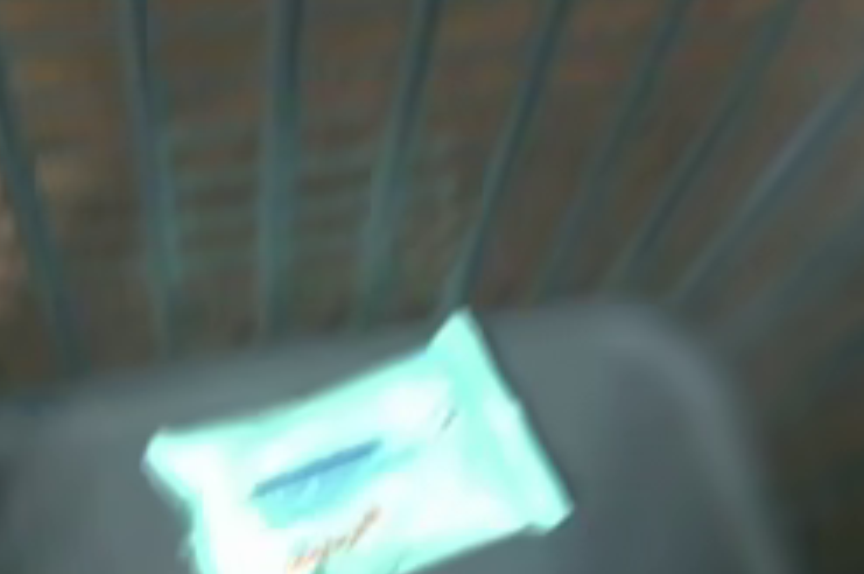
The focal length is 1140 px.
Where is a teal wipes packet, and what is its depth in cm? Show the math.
Location: (344, 488)
Edges: (185, 552), (522, 415)
Apparent span = √((522 − 185)² + (552 − 415)²) = 364 px
True span ≈ 13.2 cm
Distance from the camera = focal length × true span ÷ apparent span = 1140 × 13.2 ÷ 364 = 41.3 cm
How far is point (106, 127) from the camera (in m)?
0.289
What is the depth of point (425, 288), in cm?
41.9
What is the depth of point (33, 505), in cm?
40.3
